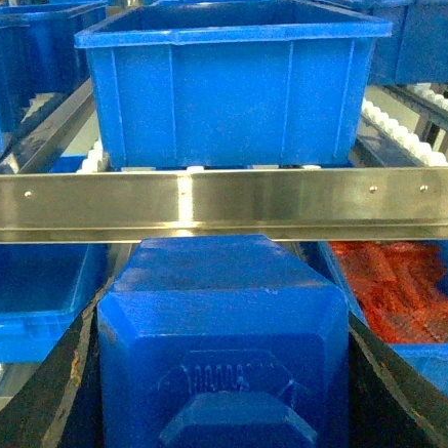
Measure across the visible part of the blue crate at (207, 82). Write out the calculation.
Physical size ~ 31.3 cm
Endpoints: (94, 85), (365, 79)
Size in pixels = sqrt((365 - 94)**2 + (85 - 79)**2) = 271 px
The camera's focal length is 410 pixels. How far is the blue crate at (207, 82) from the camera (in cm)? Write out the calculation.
Depth = focal length * physical size / size in pixels = 410 * 31.3 / 271 = 47.4 cm
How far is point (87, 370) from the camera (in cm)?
7.0
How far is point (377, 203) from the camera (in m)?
0.487
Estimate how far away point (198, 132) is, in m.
0.509
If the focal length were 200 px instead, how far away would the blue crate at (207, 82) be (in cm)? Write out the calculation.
Depth = focal length * physical size / size in pixels = 200 * 31.3 / 271 = 23.1 cm
